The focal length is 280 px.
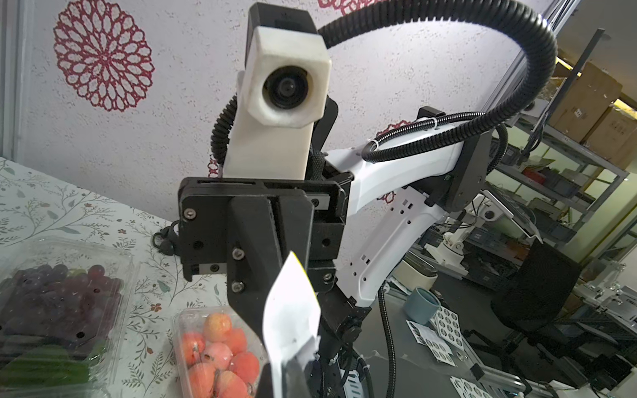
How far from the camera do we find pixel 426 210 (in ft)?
1.37

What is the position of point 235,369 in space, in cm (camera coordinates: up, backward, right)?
(-22.1, -36.9, -11.6)

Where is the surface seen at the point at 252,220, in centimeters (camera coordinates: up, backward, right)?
(-1.0, -13.6, -3.3)

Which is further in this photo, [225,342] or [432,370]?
[432,370]

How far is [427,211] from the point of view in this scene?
1.368ft

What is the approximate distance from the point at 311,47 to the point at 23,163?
86.7cm

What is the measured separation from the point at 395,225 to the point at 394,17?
1.119 feet

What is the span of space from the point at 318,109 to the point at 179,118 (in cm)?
61.4

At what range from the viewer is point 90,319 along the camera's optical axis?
0.960 feet

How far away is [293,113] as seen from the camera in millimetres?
139

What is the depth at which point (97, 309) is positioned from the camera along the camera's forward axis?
0.31m

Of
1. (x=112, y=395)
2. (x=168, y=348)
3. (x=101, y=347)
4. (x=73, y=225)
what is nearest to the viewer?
(x=101, y=347)

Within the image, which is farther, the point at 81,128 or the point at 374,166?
the point at 81,128

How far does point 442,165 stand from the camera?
1.232 feet

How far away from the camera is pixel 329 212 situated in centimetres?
18.3

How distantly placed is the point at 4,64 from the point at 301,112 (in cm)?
77.7

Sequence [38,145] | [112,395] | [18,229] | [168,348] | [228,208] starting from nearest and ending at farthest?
[228,208] → [112,395] → [168,348] → [18,229] → [38,145]

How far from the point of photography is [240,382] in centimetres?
35.4

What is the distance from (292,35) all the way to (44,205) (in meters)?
0.65

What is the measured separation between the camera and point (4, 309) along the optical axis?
25.7 centimetres

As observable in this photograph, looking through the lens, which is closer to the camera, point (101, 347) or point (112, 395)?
point (101, 347)

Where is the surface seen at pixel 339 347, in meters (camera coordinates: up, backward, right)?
(-0.238, -0.477, 0.033)

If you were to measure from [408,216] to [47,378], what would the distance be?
45.6cm
